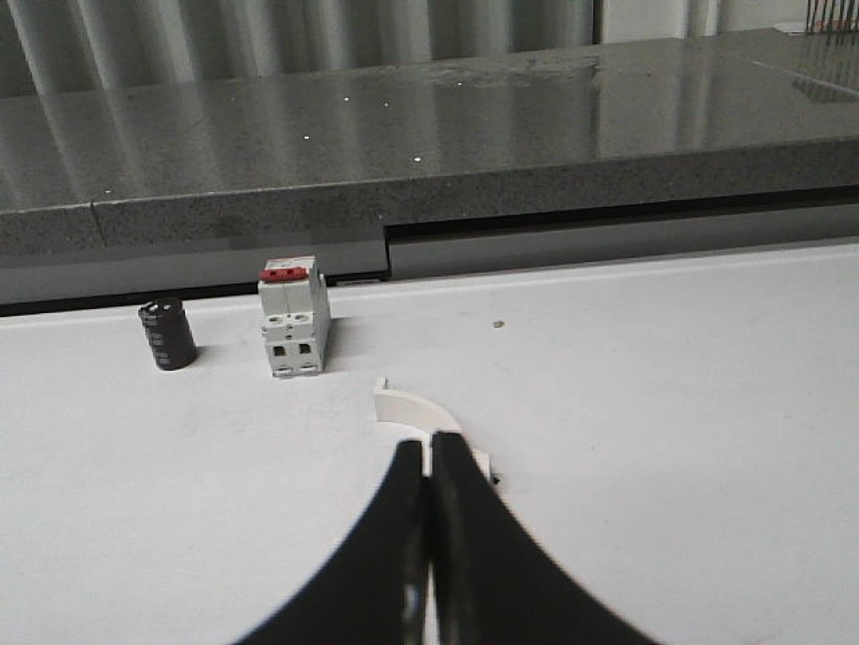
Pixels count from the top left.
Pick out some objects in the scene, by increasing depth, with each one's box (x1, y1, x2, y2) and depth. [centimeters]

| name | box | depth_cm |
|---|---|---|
| white curved plastic part | [374, 378, 491, 480] | 40.1 |
| black cylinder | [138, 298, 197, 371] | 46.4 |

